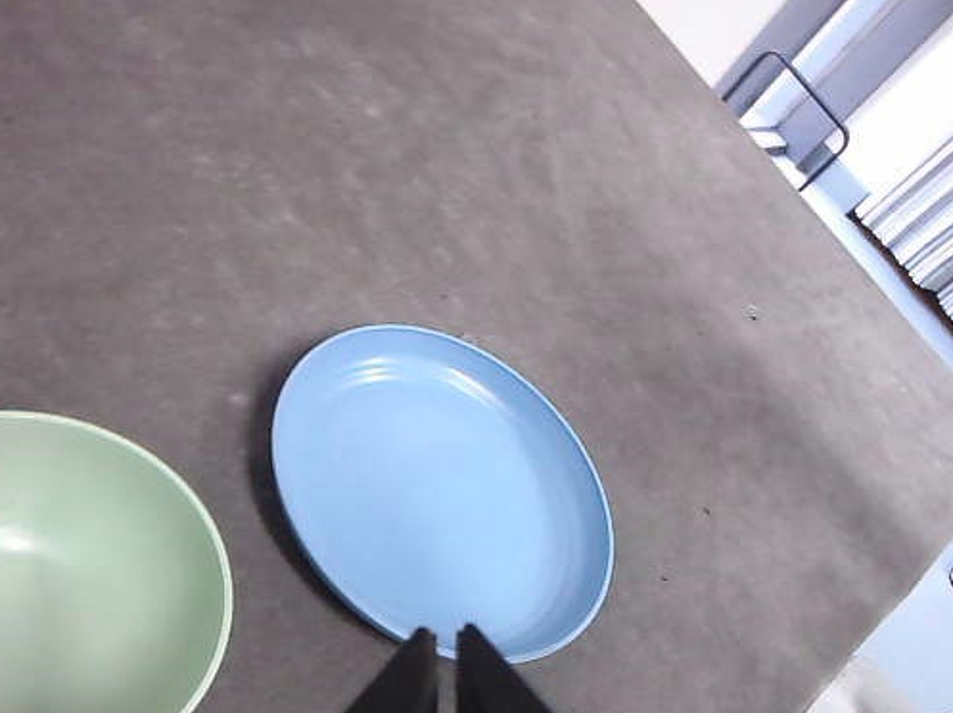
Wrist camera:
**Question:** Forward distance along the gripper's axis, fingertips to the green bowl at x=31, y=585 in cm?
**Answer:** 19.8 cm

**Question:** Would a 50 cm advance of the TCP along its approach vector fall short of the blue plate at x=443, y=495? (Y/N)
**Answer:** N

**Question:** how much do we shift the wrist sideways to center the fingers on the green bowl at x=31, y=585
Report lengths in cm.
**Answer:** 16.5 cm to the left

**Question:** For alignment with the blue plate at x=443, y=495, what lateral step should the arm take in cm?
**Answer:** 0.3 cm to the left

